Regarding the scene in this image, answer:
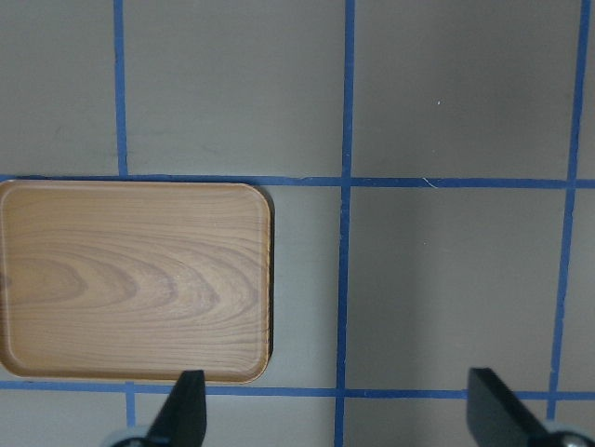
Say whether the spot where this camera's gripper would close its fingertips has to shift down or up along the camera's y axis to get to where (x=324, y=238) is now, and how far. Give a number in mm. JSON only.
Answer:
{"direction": "up", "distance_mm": 40}

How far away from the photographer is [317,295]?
48.3 cm

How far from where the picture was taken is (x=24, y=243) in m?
0.48

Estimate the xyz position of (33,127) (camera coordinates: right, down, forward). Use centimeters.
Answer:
(-29.3, -10.4, 46.8)

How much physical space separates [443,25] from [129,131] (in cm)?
35.3

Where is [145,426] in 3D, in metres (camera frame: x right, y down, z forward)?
(-0.183, 0.240, 0.504)

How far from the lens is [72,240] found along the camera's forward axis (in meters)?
0.48

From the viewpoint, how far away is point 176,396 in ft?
0.42

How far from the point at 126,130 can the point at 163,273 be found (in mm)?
161

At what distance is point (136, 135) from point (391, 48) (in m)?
0.29

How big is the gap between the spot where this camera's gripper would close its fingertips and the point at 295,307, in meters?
0.33

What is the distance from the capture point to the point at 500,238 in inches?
18.60

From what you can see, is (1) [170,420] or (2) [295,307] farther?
(2) [295,307]

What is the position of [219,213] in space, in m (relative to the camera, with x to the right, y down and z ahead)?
(-0.090, -0.010, 0.474)

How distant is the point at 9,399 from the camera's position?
1.647 ft

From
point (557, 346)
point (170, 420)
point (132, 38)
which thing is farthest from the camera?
point (557, 346)

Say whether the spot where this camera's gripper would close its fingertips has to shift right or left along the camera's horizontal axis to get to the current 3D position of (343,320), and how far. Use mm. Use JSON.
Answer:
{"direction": "right", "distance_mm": 35}

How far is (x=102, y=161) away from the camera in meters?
0.47

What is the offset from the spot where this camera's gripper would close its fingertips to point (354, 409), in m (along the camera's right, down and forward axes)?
(0.049, 0.157, 0.337)

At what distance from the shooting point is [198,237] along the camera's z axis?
47.7 centimetres

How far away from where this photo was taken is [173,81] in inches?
18.11

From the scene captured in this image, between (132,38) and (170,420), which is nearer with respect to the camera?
(170,420)

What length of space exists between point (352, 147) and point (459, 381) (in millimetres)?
292

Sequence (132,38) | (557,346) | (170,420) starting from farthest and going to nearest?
(557,346), (132,38), (170,420)

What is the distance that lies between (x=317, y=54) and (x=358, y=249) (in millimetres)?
213

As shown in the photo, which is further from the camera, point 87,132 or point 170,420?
point 87,132

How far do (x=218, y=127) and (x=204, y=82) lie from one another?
49mm
